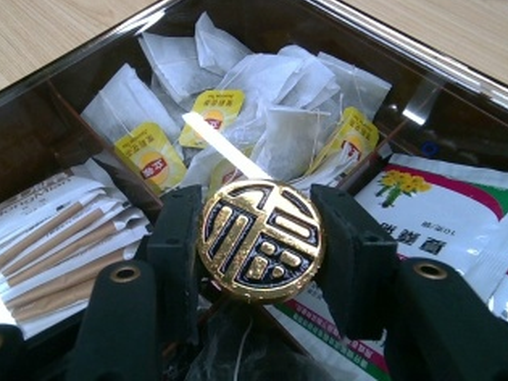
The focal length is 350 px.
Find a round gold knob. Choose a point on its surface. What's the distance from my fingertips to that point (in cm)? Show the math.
Where the fingertips would meet: at (253, 207), depth ≈ 11.2 cm
Round gold knob: at (258, 239), depth ≈ 8.5 cm
Ahead = object depth − fingertip depth = 8.5 − 11.2 = -2.7 cm
Right of the fingertips ≈ -0.1 cm
Down from the fingertips ≈ 0.6 cm
Straight-line distance = √(ahead² + right² + down²) = √((-2.7)² + (-0.1)² + 0.6²) = 2.8 cm
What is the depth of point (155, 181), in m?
0.16
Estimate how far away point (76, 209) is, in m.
0.15
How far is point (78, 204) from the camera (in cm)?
14.8
